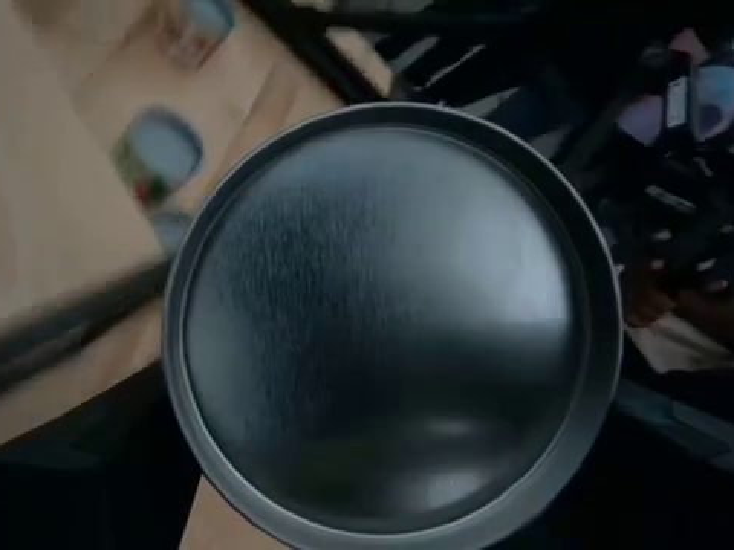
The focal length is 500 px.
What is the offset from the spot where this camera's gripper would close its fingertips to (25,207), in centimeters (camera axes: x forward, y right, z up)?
(10.2, -15.6, 5.1)

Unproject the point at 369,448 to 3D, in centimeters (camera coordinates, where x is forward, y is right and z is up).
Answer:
(7.6, 0.0, -2.7)

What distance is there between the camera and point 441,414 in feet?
0.26

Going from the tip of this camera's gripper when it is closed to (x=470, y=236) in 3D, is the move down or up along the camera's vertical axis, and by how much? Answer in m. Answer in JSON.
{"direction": "up", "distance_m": 0.026}

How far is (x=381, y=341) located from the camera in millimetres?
78

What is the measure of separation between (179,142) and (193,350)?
0.38 meters

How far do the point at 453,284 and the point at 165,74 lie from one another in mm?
515

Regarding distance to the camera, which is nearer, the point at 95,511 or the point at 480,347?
the point at 95,511

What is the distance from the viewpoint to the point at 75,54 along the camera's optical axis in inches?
16.75

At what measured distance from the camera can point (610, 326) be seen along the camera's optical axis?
78 millimetres

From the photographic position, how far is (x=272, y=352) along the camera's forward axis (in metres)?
0.08

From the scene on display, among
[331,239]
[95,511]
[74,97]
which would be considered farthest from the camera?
[74,97]

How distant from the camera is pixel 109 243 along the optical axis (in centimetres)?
23.6

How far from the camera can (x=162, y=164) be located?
0.39 metres

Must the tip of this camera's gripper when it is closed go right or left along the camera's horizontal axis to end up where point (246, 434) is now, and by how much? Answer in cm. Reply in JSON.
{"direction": "left", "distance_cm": 2.0}

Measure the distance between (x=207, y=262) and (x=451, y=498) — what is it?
52 mm

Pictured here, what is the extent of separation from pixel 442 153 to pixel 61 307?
197 mm

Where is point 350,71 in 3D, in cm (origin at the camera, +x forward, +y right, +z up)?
(73.2, -2.5, 30.1)

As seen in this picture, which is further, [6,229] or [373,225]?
[6,229]

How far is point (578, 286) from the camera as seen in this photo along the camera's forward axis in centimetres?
8.0

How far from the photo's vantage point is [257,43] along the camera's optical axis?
2.089 feet

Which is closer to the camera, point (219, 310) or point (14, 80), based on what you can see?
point (219, 310)

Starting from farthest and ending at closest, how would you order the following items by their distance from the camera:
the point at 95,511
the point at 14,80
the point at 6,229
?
the point at 14,80, the point at 6,229, the point at 95,511

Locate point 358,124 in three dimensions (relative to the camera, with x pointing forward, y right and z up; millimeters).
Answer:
(79, -1, 24)

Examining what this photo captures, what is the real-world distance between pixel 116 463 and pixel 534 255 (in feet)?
0.22

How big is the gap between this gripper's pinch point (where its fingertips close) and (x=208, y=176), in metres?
0.43

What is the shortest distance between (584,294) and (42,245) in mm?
223
